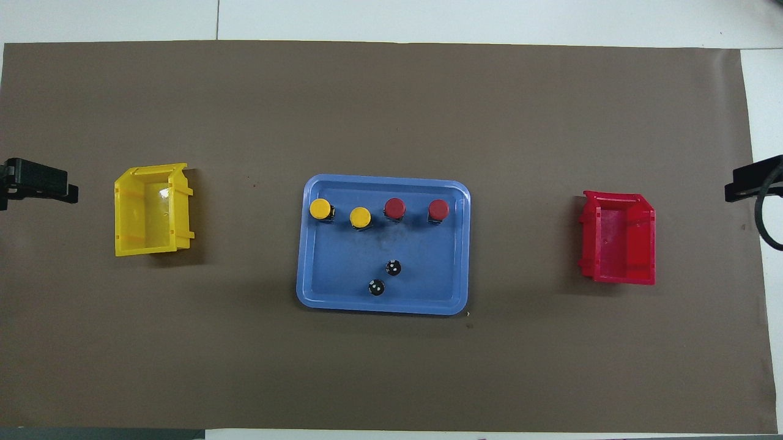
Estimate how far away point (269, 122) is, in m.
0.883
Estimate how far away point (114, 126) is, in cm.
88.3
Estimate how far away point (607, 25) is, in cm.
90.9
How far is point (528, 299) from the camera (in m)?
0.839
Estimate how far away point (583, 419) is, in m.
0.812
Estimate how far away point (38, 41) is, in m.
0.916
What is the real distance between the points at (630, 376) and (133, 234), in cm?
101.1
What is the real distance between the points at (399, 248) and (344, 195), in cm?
15.7
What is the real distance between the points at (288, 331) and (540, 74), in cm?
74.5
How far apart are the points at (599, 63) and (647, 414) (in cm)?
71.6
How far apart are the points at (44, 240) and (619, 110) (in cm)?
121.5
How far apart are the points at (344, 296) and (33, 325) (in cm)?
62.4
